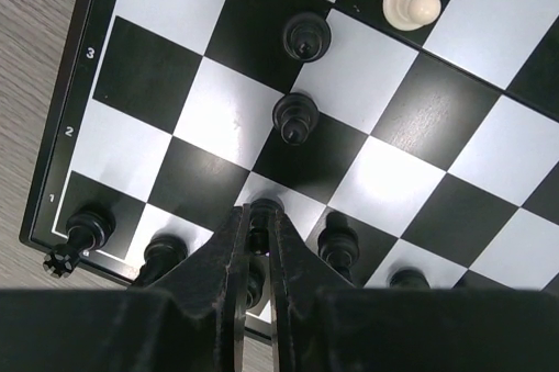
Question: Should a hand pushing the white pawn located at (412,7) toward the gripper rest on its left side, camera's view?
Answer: No

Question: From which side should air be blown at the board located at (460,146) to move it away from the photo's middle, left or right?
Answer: Left

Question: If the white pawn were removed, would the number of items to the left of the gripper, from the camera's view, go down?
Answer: No

